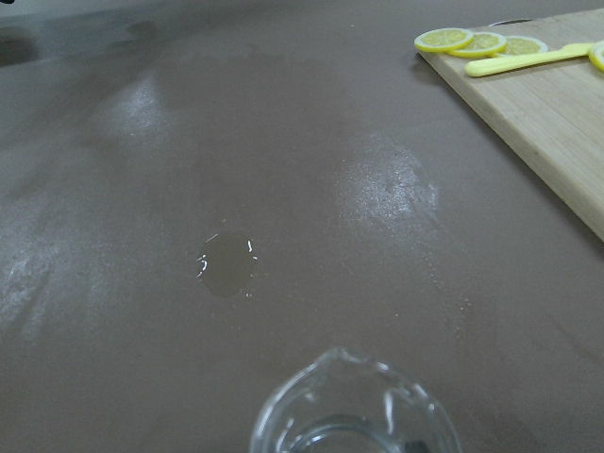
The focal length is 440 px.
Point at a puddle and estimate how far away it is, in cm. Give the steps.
Pixel: (227, 259)
Opposite edges: (199, 265), (253, 265)
Size in pixels = 253 - 199 = 54 px
Actual size ≈ 3.4 cm
Depth = focal length × actual size / size in pixels = 440 × 3.4 / 54 = 27.7 cm
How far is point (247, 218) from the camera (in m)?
0.304
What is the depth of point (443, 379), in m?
0.205
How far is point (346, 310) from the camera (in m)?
0.239
